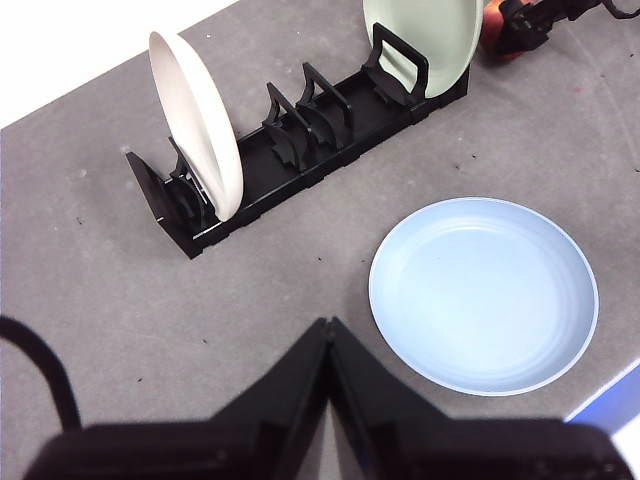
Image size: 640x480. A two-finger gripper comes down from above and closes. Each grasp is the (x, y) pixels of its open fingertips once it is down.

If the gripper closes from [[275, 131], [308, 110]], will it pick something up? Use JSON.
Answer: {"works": true}

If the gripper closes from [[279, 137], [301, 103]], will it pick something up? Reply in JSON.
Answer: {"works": true}

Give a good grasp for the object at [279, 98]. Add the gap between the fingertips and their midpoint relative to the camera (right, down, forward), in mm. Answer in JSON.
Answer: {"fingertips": [[275, 136], [314, 113]], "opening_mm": 55, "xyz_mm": [-38, -138, 541]}

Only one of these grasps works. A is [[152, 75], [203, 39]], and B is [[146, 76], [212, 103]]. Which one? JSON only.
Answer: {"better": "A", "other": "slips"}

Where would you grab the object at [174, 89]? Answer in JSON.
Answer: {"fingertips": [[126, 95], [203, 53]]}

